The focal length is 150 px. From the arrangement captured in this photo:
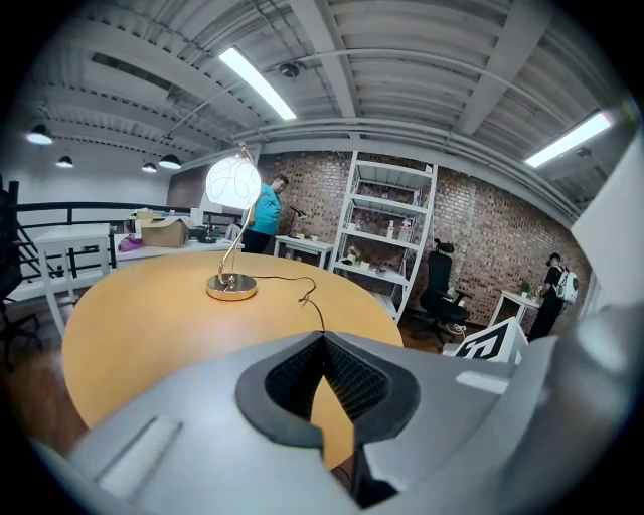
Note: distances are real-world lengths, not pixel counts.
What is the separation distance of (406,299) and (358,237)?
1.14 m

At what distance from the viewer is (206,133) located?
258.0cm

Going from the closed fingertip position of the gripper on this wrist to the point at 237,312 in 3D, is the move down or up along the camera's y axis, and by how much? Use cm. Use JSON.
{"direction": "down", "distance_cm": 8.5}

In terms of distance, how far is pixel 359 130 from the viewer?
187.2 centimetres

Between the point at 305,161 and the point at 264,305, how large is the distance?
9.278 ft

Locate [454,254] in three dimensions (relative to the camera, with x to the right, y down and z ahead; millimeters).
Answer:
(1999, -18, 1847)

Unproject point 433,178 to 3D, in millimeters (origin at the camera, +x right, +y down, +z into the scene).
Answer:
(1244, -865, 1349)

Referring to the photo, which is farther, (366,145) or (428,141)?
(366,145)

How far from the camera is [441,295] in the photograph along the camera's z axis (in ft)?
4.32

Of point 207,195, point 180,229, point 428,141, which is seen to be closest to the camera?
point 207,195

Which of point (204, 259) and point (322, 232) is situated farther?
point (322, 232)

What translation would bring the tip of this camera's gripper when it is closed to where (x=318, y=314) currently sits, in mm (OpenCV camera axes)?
(-15, 111, 300)

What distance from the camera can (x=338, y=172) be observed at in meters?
2.34

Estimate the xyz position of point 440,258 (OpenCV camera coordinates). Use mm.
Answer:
(1465, 22, 1587)

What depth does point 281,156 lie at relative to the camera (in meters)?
2.65

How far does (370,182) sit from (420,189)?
0.74 metres

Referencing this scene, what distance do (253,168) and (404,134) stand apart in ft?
7.77

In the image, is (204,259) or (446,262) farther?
(446,262)

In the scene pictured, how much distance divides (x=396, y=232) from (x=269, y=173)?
2.65m

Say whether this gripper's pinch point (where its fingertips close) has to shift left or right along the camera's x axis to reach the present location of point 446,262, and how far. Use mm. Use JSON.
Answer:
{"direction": "right", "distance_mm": 1584}

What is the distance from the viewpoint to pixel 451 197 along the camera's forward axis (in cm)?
178.1

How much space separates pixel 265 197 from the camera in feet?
6.22

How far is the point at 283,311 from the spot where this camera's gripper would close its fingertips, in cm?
31.3

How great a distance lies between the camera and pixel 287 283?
58.8cm

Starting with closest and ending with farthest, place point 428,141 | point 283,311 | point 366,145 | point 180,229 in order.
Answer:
point 283,311, point 180,229, point 428,141, point 366,145

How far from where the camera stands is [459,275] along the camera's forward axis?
183.8 cm

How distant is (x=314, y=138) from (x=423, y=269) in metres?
2.93
